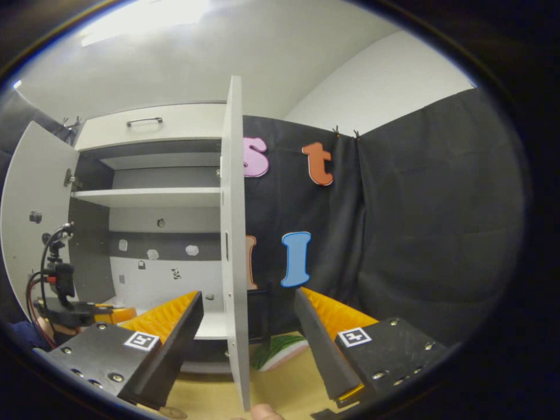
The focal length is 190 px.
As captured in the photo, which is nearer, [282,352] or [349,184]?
[282,352]

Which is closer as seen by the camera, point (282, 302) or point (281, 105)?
point (282, 302)

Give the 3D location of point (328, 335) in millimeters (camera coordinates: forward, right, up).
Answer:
(77, 30, -75)

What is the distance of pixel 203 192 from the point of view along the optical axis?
0.394 m

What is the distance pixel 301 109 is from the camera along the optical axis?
1.737m

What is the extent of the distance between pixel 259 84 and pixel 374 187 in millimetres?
1501

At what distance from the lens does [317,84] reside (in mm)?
1476

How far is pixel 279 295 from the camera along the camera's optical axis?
778 millimetres

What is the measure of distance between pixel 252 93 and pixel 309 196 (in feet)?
4.959

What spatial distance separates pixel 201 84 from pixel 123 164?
140.3cm

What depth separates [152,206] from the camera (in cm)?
56.2

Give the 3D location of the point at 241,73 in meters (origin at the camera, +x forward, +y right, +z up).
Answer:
(1.244, -0.270, 1.419)

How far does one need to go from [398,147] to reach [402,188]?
0.248 meters

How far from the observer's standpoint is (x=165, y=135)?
0.378 m

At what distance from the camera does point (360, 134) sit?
3.543 feet

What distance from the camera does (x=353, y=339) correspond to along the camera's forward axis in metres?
0.065

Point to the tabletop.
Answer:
(280, 385)

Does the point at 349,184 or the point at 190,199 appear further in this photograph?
the point at 349,184
